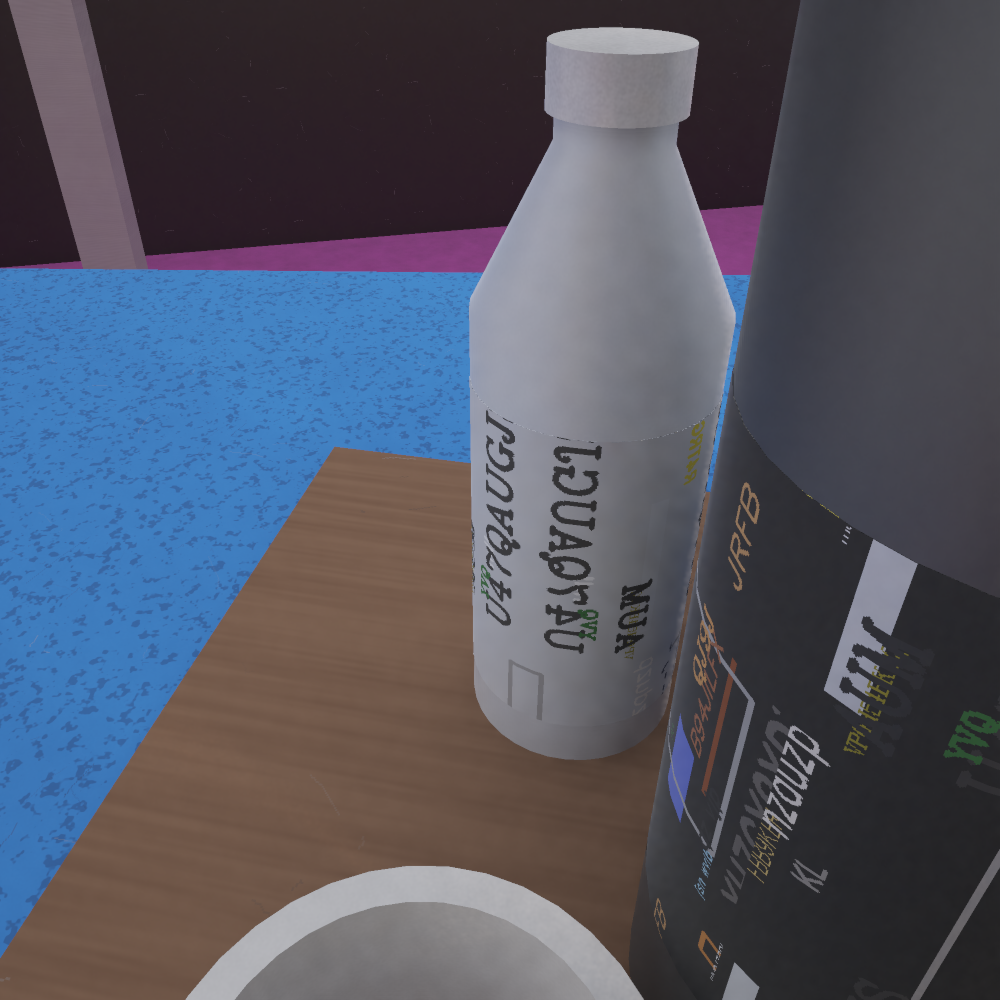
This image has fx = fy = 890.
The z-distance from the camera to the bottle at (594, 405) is 19 centimetres.
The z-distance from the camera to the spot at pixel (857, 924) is 13 centimetres.
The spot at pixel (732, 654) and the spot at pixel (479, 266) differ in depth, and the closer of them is the spot at pixel (732, 654).
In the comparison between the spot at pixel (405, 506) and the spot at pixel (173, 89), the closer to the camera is the spot at pixel (405, 506).
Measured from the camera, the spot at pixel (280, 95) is 253 centimetres away.
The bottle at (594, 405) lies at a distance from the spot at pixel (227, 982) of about 13 centimetres.
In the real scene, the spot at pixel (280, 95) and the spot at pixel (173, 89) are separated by 29 centimetres, point to point.
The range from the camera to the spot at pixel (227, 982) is 16 centimetres.
